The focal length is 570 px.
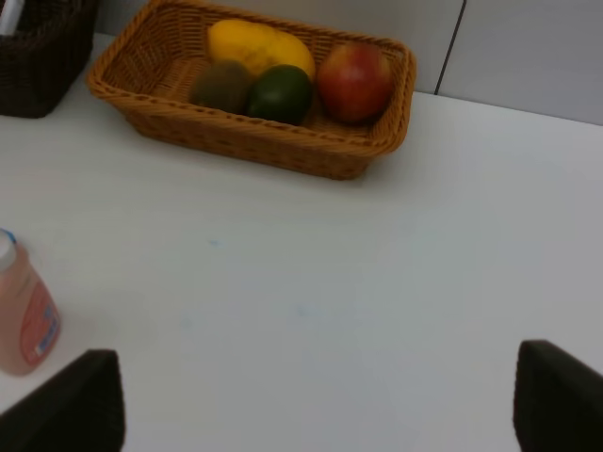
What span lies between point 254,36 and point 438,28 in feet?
0.655

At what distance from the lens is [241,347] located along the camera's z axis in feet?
1.394

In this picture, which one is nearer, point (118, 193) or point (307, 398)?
point (307, 398)

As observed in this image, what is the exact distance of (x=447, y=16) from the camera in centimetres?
61.0

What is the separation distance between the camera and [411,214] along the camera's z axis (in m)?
0.541

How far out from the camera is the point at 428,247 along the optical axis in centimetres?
51.4

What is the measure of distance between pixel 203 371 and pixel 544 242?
33.3 cm

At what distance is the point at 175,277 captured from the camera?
46.3cm

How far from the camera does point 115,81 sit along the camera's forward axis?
0.553 meters

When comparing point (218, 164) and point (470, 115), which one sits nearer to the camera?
point (218, 164)

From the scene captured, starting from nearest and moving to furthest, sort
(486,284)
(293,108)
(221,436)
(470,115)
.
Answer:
(221,436), (486,284), (293,108), (470,115)

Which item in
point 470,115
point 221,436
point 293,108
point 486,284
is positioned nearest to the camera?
point 221,436

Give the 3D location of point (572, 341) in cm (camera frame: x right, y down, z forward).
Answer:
(21.9, 8.9, 46.0)

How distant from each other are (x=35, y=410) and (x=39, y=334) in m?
0.322

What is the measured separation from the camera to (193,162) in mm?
561

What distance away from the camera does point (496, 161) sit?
608 millimetres

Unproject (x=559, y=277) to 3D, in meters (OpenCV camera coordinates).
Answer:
(0.229, 0.042, 0.505)

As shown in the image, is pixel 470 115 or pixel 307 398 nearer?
pixel 307 398

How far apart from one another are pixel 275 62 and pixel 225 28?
0.070 metres

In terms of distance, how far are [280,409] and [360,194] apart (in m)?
0.235

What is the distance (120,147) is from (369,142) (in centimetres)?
24.7

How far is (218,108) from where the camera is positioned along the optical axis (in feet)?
1.754

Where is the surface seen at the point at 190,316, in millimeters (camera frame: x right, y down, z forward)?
(-84, 67, 439)
